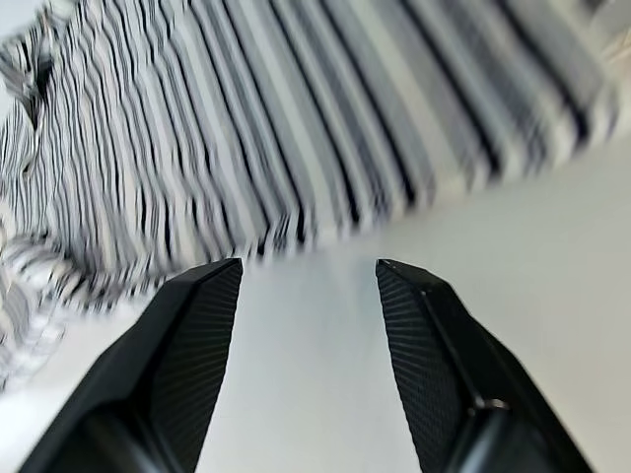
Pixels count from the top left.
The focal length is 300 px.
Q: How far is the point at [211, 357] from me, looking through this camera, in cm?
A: Around 7.6 cm.
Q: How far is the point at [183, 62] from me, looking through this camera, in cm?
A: Around 18.7 cm.
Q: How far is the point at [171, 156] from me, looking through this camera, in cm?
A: Around 18.4 cm.
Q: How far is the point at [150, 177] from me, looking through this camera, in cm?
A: Around 19.0 cm.
